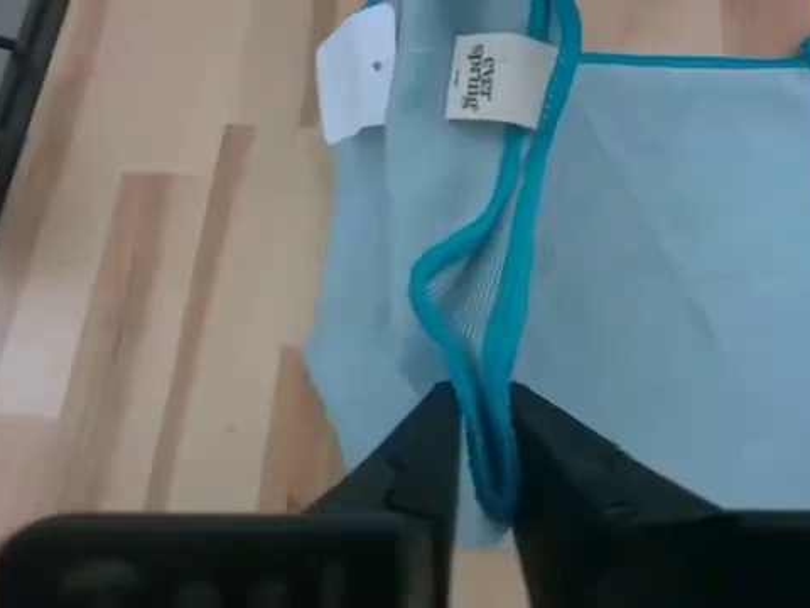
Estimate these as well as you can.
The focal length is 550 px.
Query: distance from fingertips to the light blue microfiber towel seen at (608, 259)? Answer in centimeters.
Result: 13.1 centimeters
